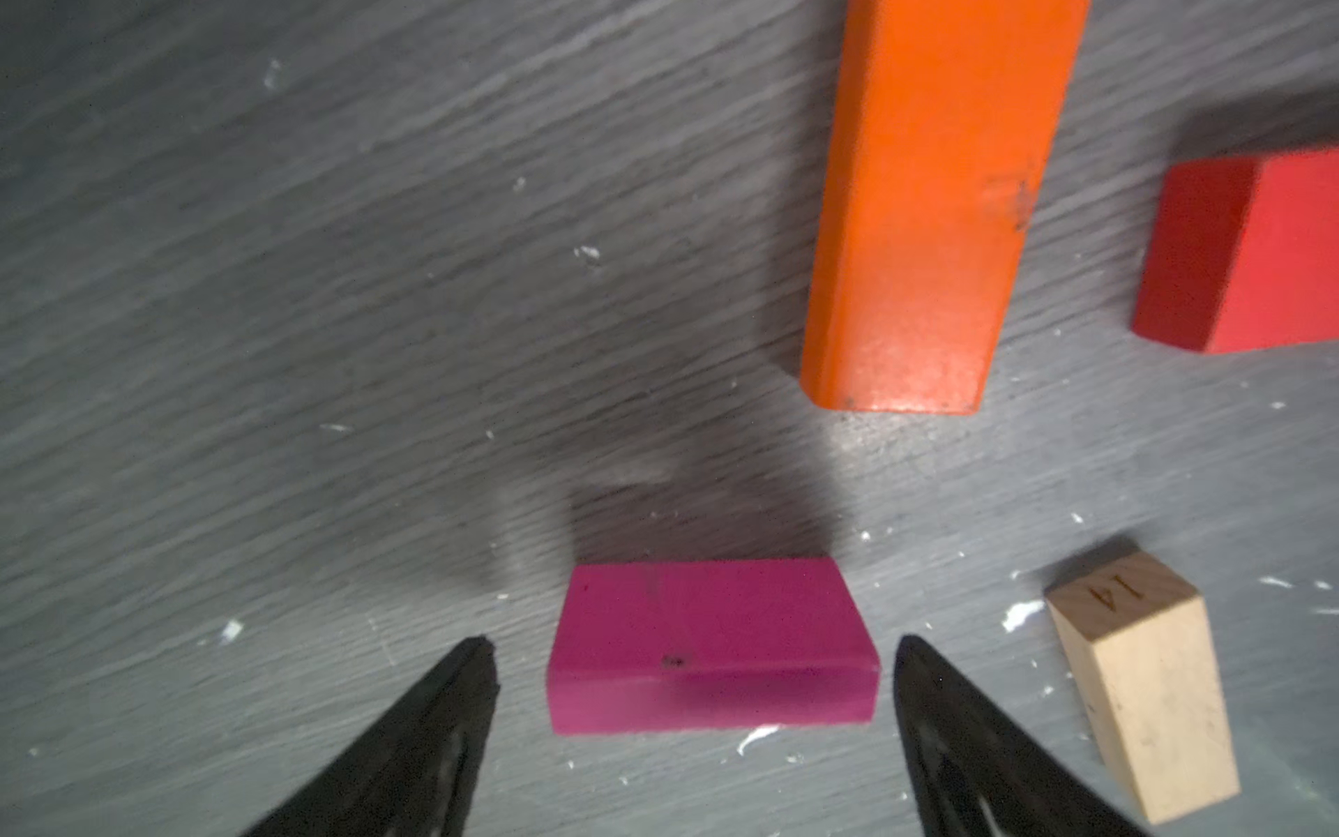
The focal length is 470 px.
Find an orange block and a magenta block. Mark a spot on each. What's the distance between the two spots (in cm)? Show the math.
Orange block: at (955, 71), depth ≈ 6.2 cm
Magenta block: at (708, 643), depth ≈ 8.7 cm
Difference across the image ≈ 8.9 cm
Depth difference = 8.7 − 6.2 = 2.5 cm
Distance = √(difference across the image² + depth difference²) = √(8.9² + 2.5²) = 9.2 cm
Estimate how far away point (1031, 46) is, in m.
0.061
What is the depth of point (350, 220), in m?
0.080
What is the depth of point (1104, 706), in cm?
11.3
